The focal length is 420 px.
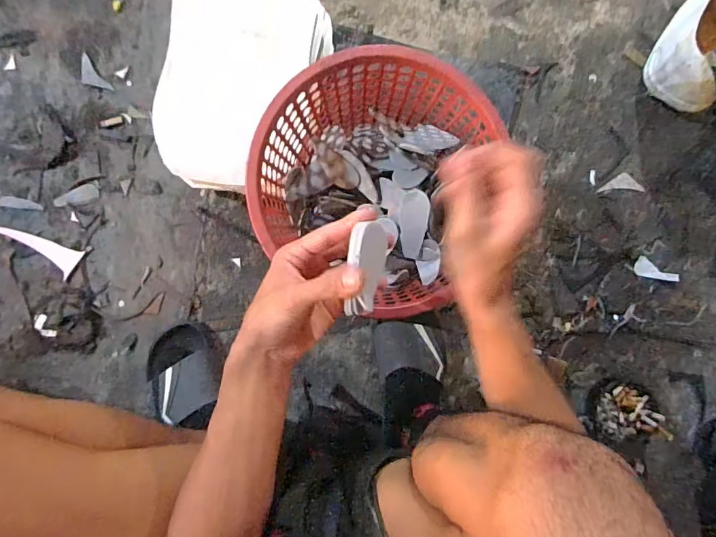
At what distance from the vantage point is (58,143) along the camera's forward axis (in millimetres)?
705

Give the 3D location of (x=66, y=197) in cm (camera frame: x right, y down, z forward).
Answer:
(-48.4, -11.8, 71.2)

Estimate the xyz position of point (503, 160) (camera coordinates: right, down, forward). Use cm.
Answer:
(11.4, -8.5, 32.8)

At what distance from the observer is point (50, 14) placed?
704 millimetres

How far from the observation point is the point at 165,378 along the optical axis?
621 mm

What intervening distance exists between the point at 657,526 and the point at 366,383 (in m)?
0.488

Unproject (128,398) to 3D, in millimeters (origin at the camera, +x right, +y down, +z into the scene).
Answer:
(-366, 207, 680)

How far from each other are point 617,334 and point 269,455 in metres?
0.563

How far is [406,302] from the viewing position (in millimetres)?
429

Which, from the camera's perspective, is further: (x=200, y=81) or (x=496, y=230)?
(x=200, y=81)

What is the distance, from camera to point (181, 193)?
0.674 metres

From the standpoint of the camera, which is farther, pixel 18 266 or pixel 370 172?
pixel 18 266

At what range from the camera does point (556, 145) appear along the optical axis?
66.1cm

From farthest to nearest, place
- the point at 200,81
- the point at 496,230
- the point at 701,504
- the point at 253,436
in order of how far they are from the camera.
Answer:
the point at 701,504 → the point at 200,81 → the point at 253,436 → the point at 496,230

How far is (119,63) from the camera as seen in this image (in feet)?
2.335

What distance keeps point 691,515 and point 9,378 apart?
3.677 ft

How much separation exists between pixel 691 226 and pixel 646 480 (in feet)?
1.361

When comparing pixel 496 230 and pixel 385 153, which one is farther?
pixel 385 153

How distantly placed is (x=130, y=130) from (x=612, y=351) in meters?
0.857

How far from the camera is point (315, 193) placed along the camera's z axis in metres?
0.505

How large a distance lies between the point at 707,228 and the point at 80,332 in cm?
102.1

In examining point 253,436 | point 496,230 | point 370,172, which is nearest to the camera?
point 496,230

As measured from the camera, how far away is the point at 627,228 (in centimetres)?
65.5
